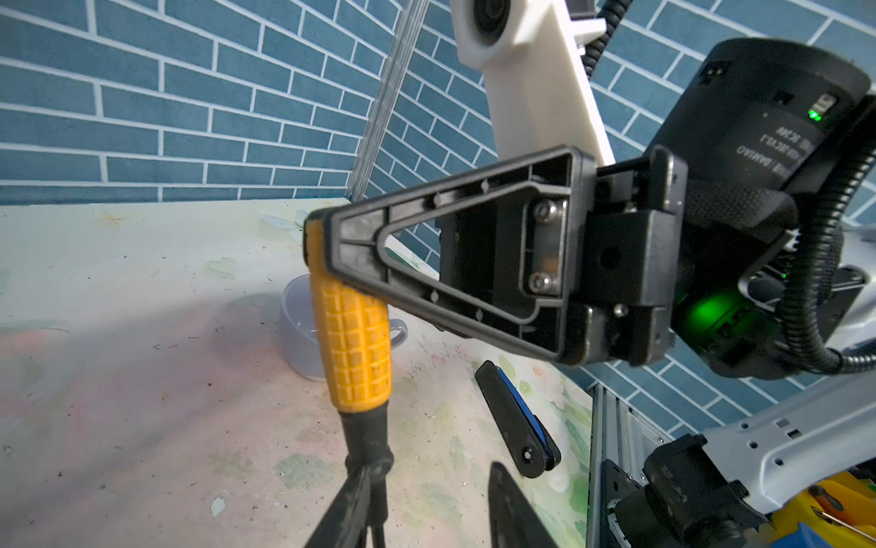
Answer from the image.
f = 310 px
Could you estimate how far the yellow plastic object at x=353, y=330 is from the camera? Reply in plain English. Maybe 7.9 cm.
